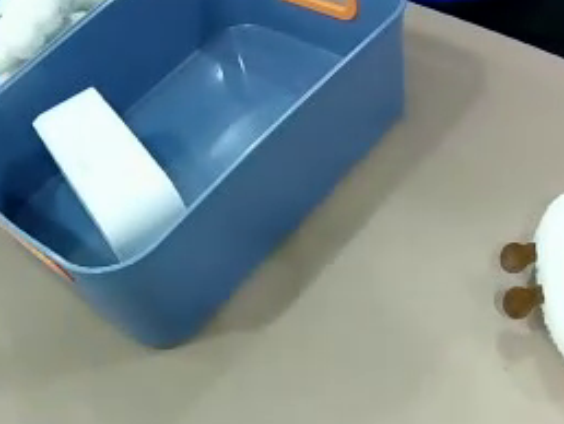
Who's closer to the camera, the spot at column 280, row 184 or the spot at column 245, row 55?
The spot at column 280, row 184.
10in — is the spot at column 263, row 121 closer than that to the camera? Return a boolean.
False
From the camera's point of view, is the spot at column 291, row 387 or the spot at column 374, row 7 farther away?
The spot at column 374, row 7.
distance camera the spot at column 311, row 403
Roughly 17.0in.
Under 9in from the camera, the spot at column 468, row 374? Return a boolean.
False
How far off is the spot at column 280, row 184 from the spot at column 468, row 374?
Roughly 6.0in.
